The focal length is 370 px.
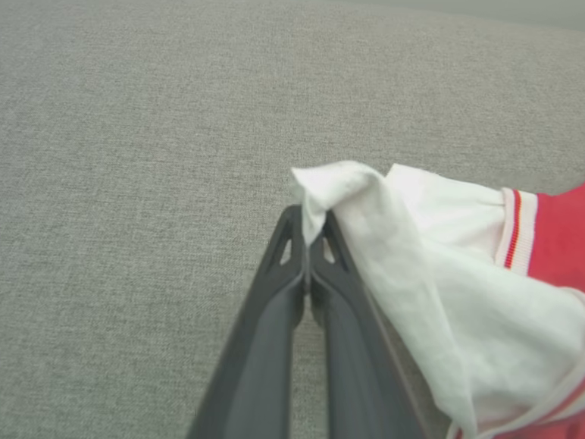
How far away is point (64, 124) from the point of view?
21.5 cm

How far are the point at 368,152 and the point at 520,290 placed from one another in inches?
4.98

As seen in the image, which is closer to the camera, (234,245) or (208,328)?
(208,328)

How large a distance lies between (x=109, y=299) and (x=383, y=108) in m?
0.197

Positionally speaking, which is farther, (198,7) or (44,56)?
(198,7)

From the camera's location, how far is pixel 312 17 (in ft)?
1.109

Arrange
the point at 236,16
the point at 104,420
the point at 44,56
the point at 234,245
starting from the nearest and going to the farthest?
the point at 104,420
the point at 234,245
the point at 44,56
the point at 236,16

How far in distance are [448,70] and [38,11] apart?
36.9 centimetres

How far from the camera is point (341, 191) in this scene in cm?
8.9

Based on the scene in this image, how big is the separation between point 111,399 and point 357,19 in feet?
1.167

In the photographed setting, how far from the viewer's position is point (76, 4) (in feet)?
1.085

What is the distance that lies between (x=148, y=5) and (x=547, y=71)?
0.365m

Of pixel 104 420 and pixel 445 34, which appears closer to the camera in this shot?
pixel 104 420

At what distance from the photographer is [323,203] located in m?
0.086

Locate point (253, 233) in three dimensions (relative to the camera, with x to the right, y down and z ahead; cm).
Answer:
(-1.9, 0.7, 18.0)

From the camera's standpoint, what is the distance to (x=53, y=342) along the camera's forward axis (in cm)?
14.9

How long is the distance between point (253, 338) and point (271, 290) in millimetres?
12

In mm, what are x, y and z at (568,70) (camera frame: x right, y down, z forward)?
(243, -131, 308)

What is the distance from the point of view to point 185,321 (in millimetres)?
157

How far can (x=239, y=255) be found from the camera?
0.174 meters

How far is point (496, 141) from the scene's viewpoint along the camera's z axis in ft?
0.762

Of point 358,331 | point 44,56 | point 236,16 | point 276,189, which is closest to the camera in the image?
point 358,331

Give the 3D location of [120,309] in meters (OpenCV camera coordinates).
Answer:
(-0.072, 0.038, 0.157)
